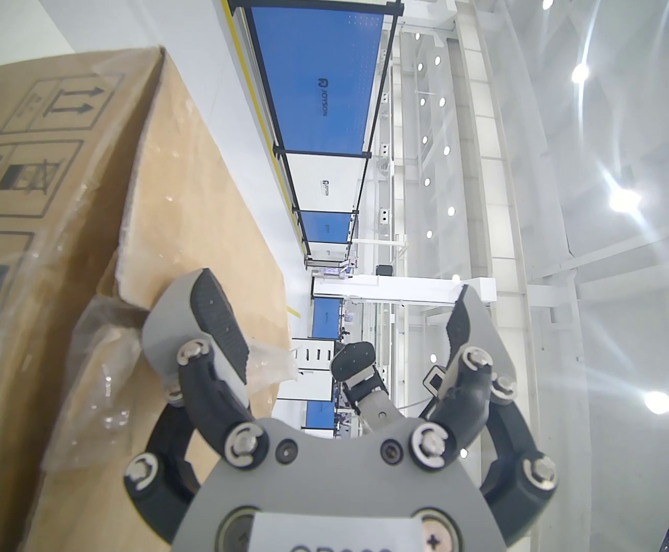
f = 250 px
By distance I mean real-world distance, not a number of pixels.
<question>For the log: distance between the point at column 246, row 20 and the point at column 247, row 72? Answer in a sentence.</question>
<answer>The point at column 246, row 20 and the point at column 247, row 72 are 33 cm apart.</answer>
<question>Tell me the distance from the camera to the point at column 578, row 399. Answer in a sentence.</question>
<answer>Along the camera's viewing axis, the point at column 578, row 399 is 365 cm out.</answer>
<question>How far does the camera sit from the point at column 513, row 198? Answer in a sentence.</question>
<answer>The z-distance from the camera to the point at column 513, row 198 is 520 cm.</answer>
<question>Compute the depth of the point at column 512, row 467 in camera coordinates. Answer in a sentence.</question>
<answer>Seen from the camera, the point at column 512, row 467 lies at a depth of 6 cm.</answer>
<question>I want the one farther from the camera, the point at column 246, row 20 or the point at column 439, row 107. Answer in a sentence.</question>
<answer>Of the pair the point at column 246, row 20 and the point at column 439, row 107, the one farther out is the point at column 439, row 107.</answer>
